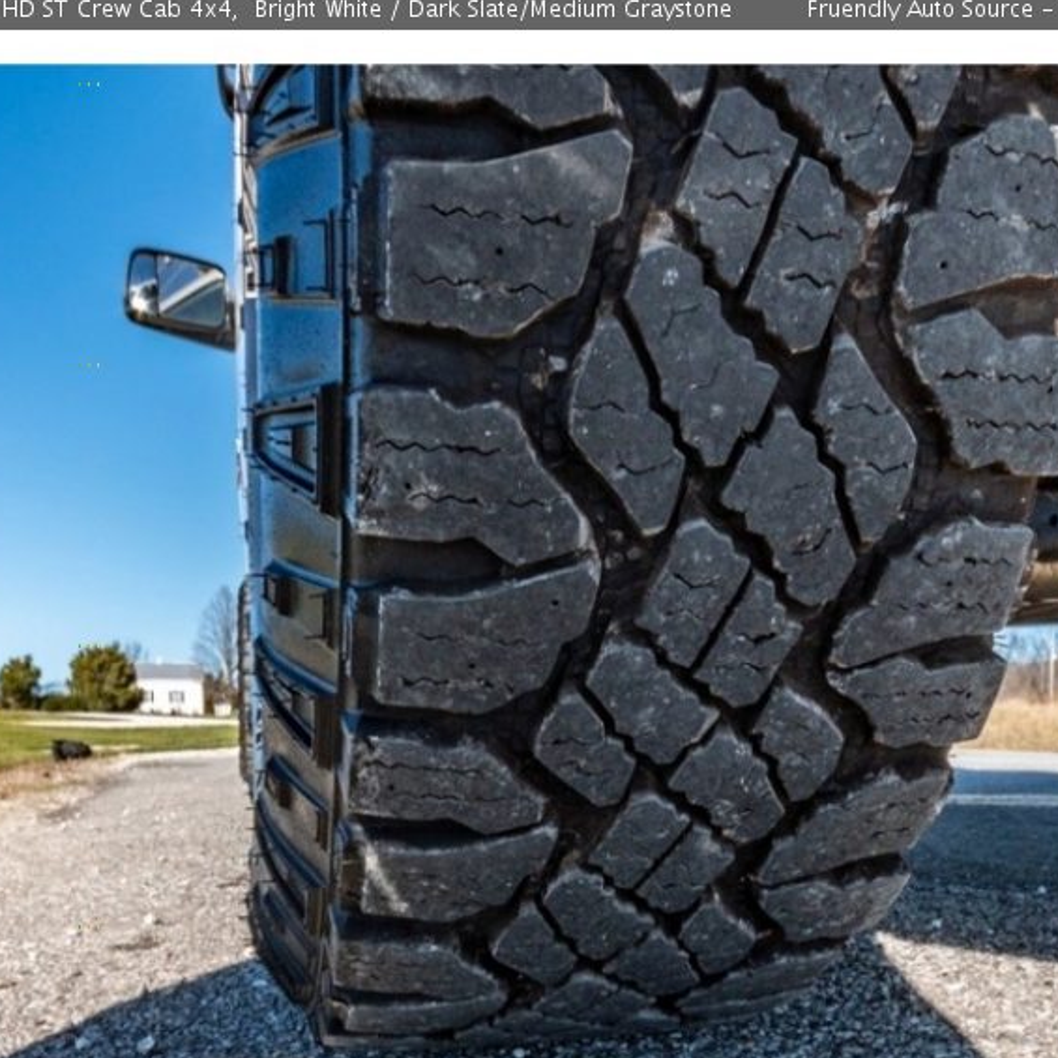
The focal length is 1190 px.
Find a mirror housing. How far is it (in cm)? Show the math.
Position in the image: (178, 296)
Endpoints: (130, 268), (233, 326)
Span in pixels = √((233 - 130)² + (326 - 268)²) = 118 px
Physical span ≈ 24.0 cm
Distance = focal length × physical span / span in pixels = 1190 × 24.0 / 118 = 242.0 cm
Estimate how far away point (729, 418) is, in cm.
108.8
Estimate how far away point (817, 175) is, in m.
1.08
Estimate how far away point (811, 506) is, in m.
1.13
